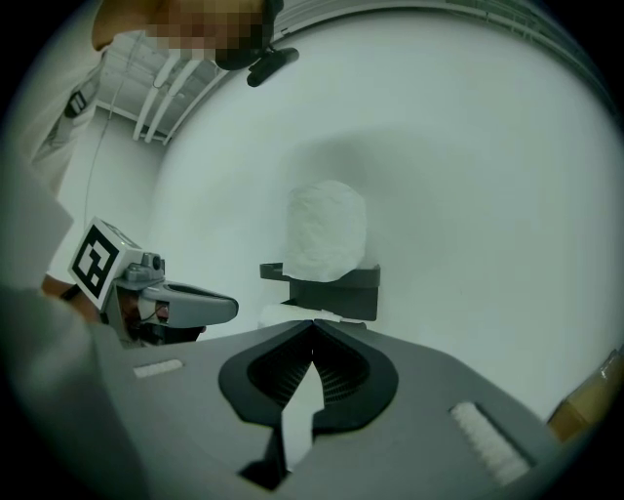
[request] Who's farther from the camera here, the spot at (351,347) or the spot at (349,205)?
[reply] spot at (349,205)
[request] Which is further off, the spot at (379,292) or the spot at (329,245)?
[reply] spot at (379,292)
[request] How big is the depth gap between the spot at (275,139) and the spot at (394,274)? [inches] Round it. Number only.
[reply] 5
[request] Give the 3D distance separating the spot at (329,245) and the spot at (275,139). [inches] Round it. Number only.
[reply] 15
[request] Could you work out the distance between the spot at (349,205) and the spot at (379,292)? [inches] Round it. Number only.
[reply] 6
